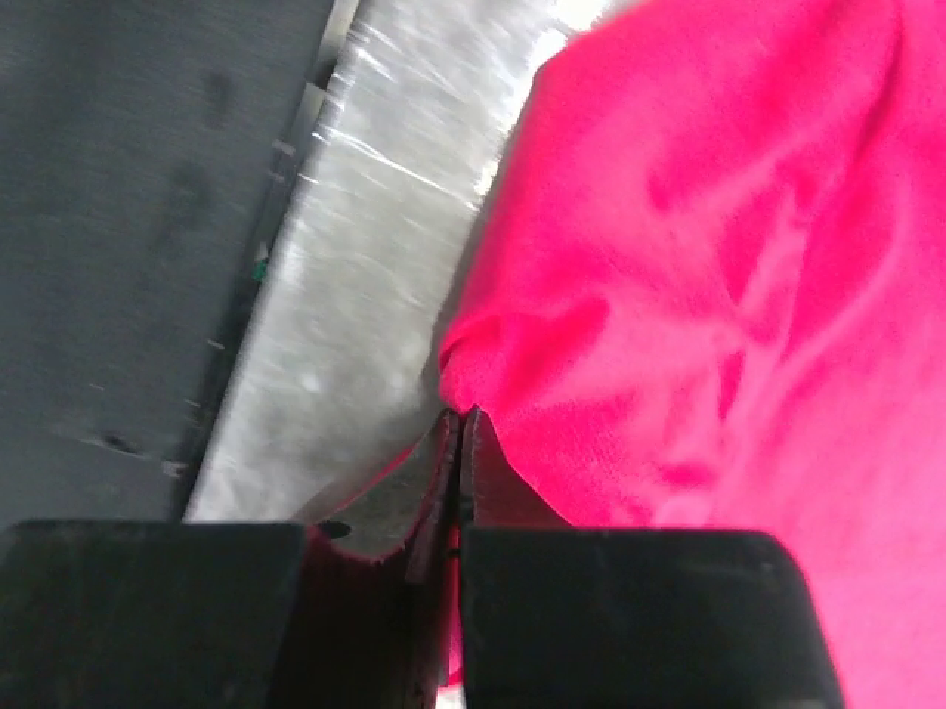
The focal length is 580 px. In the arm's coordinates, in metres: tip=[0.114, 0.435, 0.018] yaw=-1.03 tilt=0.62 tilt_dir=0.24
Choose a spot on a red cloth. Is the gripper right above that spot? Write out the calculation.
Red cloth: pixel (698, 336)
Spot straight below the gripper: (459, 413)
Gap right in the image: about 0.060 m
Gap up in the image: about 0.021 m
Image right, in the arm's axes = (cos(yaw), sin(yaw)) = (cos(-1.03), sin(-1.03)) = (0.515, -0.857)
Image up, in the arm's axes = (-sin(yaw), cos(yaw)) = (0.857, 0.515)
Move = gap right * image right + gap up * image up = 0.060 * (0.515, -0.857) + 0.021 * (0.857, 0.515) = (0.049, -0.041) m
New position = tip + move = (0.114, 0.435) + (0.049, -0.041) = (0.163, 0.394) m
Distance to move = sqrt(0.049^2 + (-0.041)^2) = 0.064 m
Lined up (within 0.02 m)? 0.064 >= 0.02, so no
